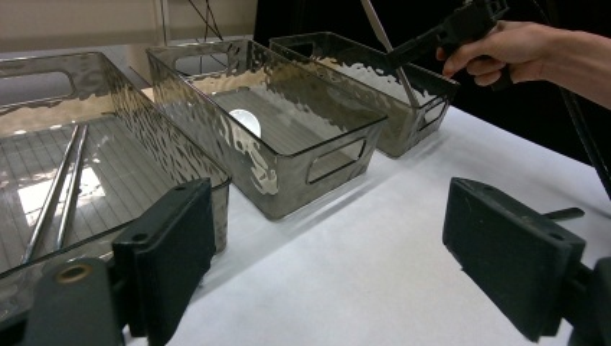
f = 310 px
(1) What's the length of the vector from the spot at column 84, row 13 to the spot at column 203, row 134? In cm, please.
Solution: It's about 129.4 cm.
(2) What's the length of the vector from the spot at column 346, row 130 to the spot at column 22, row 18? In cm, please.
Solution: It's about 136.7 cm.
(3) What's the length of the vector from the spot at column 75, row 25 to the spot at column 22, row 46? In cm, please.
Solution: It's about 19.5 cm.
